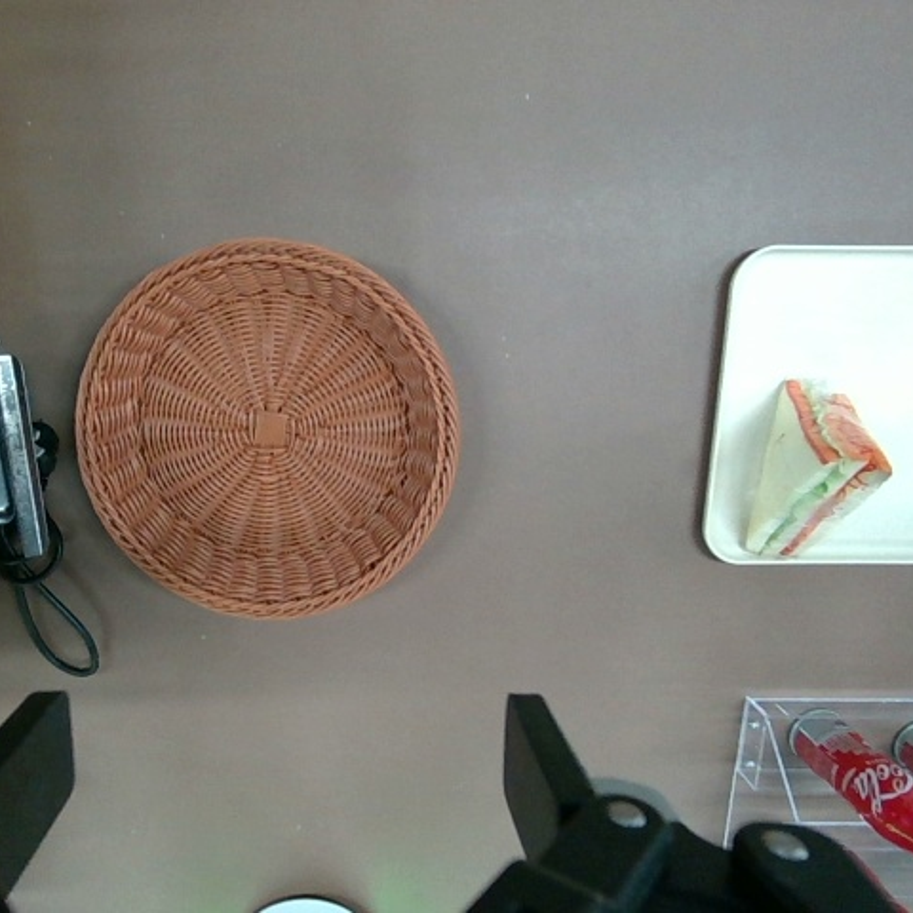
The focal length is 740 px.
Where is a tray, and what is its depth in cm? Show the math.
Position in the image: (853, 318)
Edge pixels: (828, 248), (828, 563)
Apparent span = 563 − 248 = 315 px
True span ≈ 26.7 cm
Depth = focal length × true span / apparent span = 740 × 26.7 / 315 = 62.7 cm
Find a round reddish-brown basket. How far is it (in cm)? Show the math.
Position in the image: (271, 407)
Edge pixels: (77, 428), (457, 428)
Apparent span = 457 − 77 = 380 px
True span ≈ 28.8 cm
Depth = focal length × true span / apparent span = 740 × 28.8 / 380 = 56.1 cm
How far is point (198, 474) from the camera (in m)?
0.610
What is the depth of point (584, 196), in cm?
57.5
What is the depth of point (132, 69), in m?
0.554
